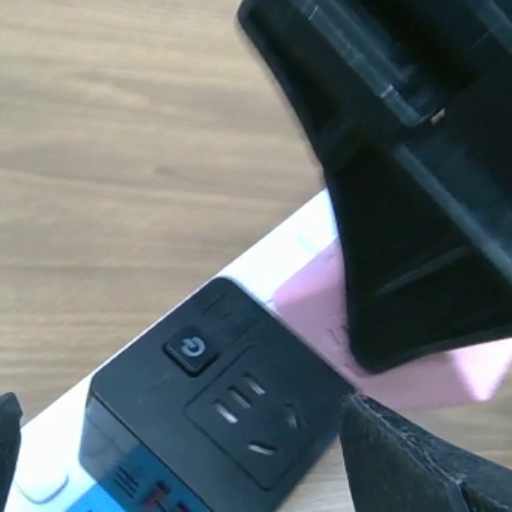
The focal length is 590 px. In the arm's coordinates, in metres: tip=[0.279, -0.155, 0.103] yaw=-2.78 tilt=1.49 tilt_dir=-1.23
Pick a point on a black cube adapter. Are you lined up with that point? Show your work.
Black cube adapter: at (210, 416)
Going straight down, the gripper lands at: (174, 420)
Gap right in the picture: about 0.010 m
Gap up in the picture: about 0.001 m
Picture right, in the arm's axes = (cos(yaw), sin(yaw)) = (cos(-2.78), sin(-2.78)) = (-0.935, -0.354)
Picture up, in the arm's axes = (-sin(yaw), cos(yaw)) = (0.354, -0.935)
Move = gap right * picture right + gap up * picture up = 0.010 * (-0.935, -0.354) + 0.001 * (0.354, -0.935) = (-0.009, -0.004) m
New position = tip + move = (0.279, -0.155) + (-0.009, -0.004) = (0.270, -0.159) m
Distance to move = sqrt((-0.009)^2 + (-0.004)^2) = 0.010 m
Lined up (within 0.02 m)? 0.010 < 0.02, so yes
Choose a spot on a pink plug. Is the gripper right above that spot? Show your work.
Pink plug: at (460, 376)
Going straight down, the gripper lands at: (174, 420)
Gap right in the picture: about 0.089 m
Gap up in the picture: about 0.022 m
Picture right, in the arm's axes = (cos(yaw), sin(yaw)) = (cos(-2.78), sin(-2.78)) = (-0.935, -0.354)
Picture up, in the arm's axes = (-sin(yaw), cos(yaw)) = (0.354, -0.935)
Move = gap right * picture right + gap up * picture up = 0.089 * (-0.935, -0.354) + 0.022 * (0.354, -0.935) = (-0.075, -0.052) m
New position = tip + move = (0.279, -0.155) + (-0.075, -0.052) = (0.204, -0.207) m
Distance to move = sqrt((-0.075)^2 + (-0.052)^2) = 0.091 m
Lined up (within 0.02 m)? 0.091 >= 0.02, so no
